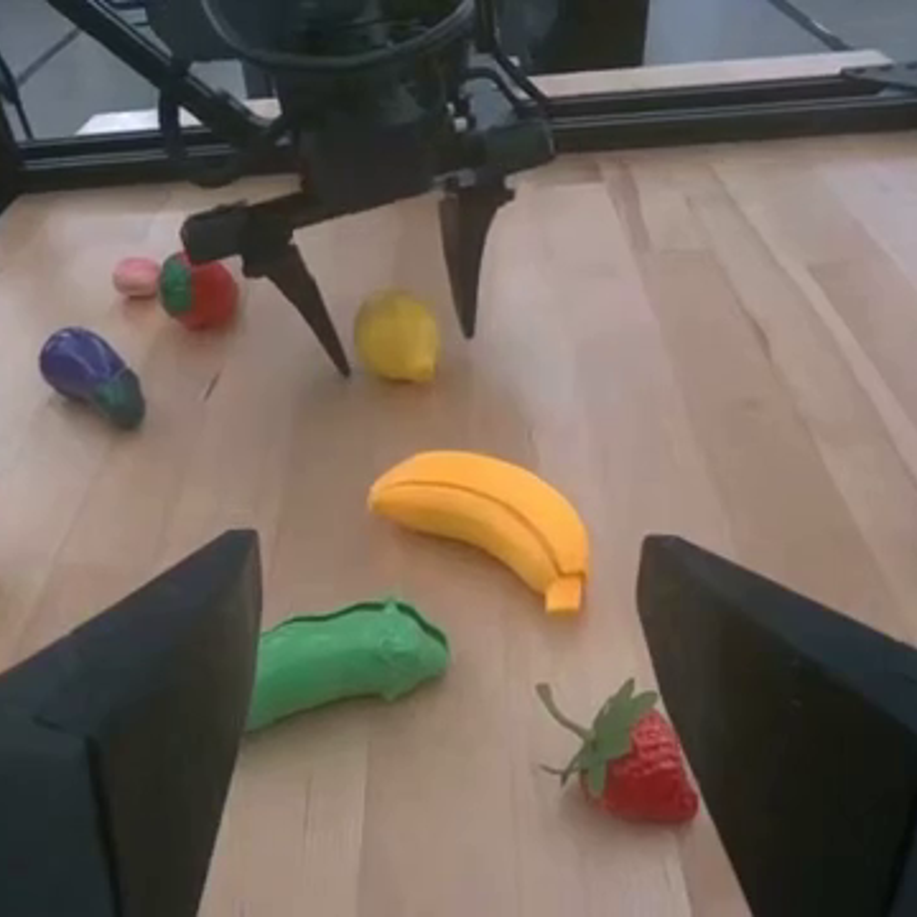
Question for the scene: gripper goes 20 centimetres ahead in its facing direction — is the lemon still beyond it? (yes/no)
=> Yes
